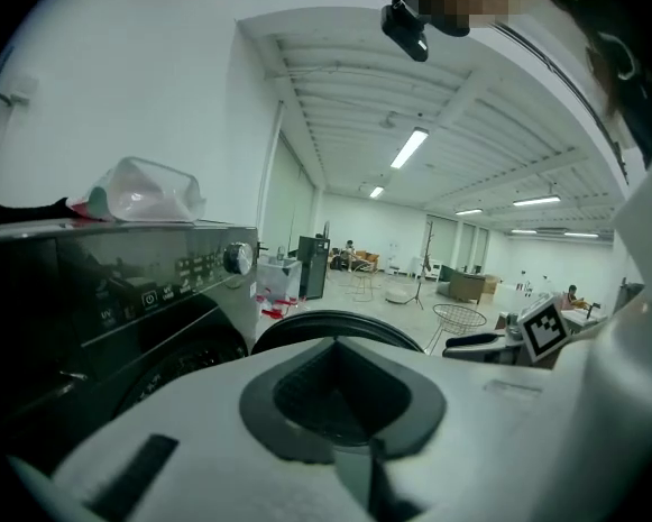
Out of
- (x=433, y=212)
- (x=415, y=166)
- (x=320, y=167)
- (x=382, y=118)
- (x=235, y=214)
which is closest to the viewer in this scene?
(x=235, y=214)

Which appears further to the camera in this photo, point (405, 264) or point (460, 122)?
point (405, 264)

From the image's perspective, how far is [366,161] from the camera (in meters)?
3.35

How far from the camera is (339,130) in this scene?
238.8 centimetres

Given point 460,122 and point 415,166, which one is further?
point 415,166

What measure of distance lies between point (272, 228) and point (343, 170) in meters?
2.72

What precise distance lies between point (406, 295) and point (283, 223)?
111.78 inches

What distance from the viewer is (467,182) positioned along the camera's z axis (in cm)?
301.1

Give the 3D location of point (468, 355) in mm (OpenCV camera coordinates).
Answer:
(221, 149, 198)

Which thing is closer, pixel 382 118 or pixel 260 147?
pixel 260 147

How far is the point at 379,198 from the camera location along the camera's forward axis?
16.815 ft

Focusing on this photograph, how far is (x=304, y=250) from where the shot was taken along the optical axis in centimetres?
277.4

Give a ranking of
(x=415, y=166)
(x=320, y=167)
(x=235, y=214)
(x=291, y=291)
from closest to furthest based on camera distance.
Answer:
1. (x=235, y=214)
2. (x=291, y=291)
3. (x=415, y=166)
4. (x=320, y=167)

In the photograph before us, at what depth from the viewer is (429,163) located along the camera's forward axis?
2760 millimetres

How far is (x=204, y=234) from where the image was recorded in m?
0.22

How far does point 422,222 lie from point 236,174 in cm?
552.9

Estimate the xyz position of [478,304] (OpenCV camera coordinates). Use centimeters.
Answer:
(390.5, 115.1, 339.9)

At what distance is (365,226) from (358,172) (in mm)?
1806

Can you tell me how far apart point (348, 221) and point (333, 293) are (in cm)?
297.0

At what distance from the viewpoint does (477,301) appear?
11.339ft

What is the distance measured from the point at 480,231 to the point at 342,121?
20.997 ft

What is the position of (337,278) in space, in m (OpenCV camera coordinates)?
(0.283, 0.454, 4.247)

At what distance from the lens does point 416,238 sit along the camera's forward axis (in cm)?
517.8
